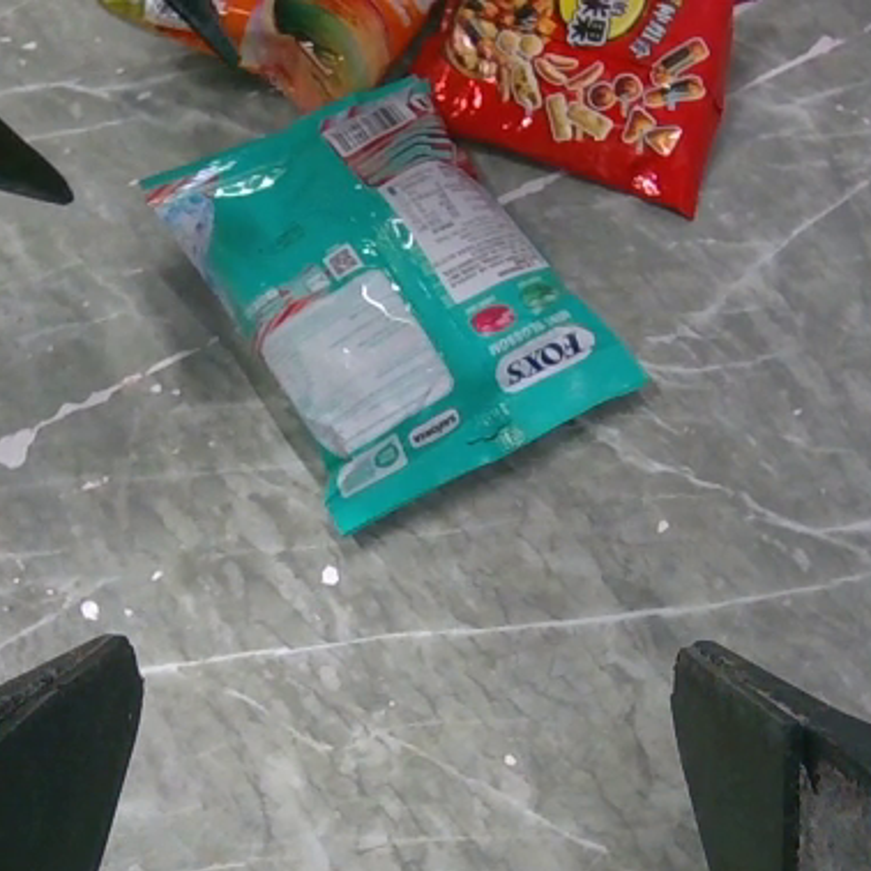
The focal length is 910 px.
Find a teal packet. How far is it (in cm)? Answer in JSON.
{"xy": [425, 339], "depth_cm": 34.7}
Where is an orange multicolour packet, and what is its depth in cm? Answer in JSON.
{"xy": [602, 91], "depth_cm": 38.5}
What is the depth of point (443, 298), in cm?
35.3
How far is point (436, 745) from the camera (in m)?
0.335
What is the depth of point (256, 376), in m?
0.380
